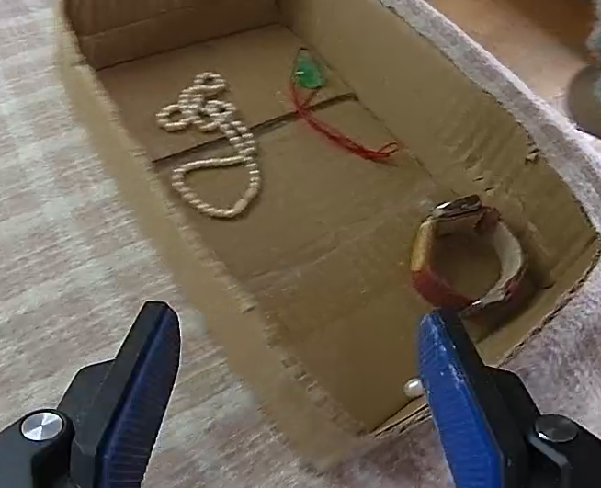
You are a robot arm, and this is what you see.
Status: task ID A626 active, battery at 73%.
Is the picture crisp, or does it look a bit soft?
A bit soft
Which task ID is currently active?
A626
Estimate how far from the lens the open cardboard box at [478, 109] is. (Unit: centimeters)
Its depth is about 28.6 cm.
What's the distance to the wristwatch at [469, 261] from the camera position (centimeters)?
Maybe 27.9 cm.
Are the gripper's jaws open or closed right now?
Open
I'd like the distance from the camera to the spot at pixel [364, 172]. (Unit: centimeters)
The spot at pixel [364, 172] sits about 30.8 cm away.
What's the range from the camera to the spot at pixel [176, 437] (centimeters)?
It's 21.3 cm away.
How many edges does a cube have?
12
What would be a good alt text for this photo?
A robot gripper with blue-padded fingers reaches toward a shallow cardboard box holding a beaded necklace, a green pendant on red cord and a watch.
